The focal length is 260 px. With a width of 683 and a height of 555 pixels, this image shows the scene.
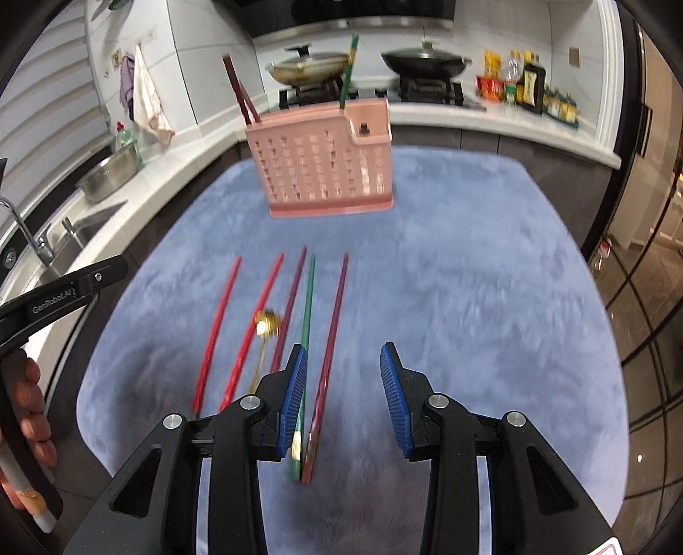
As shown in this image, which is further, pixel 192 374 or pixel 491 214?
pixel 491 214

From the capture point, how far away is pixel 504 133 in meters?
0.550

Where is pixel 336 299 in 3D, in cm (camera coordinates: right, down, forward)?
(-0.6, 1.2, 26.7)

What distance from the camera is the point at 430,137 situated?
62.7 cm

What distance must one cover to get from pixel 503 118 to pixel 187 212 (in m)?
0.855

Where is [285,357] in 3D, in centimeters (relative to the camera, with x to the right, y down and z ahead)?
(-5.2, 6.4, 23.2)

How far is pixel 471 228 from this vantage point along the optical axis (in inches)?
12.36

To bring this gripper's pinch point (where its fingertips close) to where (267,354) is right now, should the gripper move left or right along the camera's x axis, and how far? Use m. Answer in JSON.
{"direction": "left", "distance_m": 0.072}

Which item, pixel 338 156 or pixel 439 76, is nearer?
pixel 338 156

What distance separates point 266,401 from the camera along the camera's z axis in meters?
0.082

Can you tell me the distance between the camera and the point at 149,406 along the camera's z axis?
0.206 m

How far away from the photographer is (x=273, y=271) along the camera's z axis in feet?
0.987

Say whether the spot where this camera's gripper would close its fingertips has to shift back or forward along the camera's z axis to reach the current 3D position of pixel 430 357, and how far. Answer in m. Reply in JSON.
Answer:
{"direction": "forward", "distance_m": 0.085}

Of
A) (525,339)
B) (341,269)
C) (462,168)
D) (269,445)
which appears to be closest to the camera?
(269,445)

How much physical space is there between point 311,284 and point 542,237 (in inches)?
12.61

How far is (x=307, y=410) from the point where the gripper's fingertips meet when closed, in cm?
9.9

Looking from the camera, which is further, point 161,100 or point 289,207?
point 161,100

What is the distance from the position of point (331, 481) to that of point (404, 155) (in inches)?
21.00

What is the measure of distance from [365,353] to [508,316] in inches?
5.83

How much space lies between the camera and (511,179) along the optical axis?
0.392 meters

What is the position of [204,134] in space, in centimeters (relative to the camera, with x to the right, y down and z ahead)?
(-46.4, -51.1, 69.0)

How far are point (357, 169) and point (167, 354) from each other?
1.058 feet

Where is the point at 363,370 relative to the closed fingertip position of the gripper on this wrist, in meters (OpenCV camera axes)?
(0.016, 0.034, 0.087)

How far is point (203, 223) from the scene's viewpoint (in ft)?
1.340

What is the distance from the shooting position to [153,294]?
12.39 inches

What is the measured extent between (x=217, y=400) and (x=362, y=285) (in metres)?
0.185

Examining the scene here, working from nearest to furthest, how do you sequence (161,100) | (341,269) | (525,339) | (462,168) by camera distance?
1. (525,339)
2. (341,269)
3. (462,168)
4. (161,100)
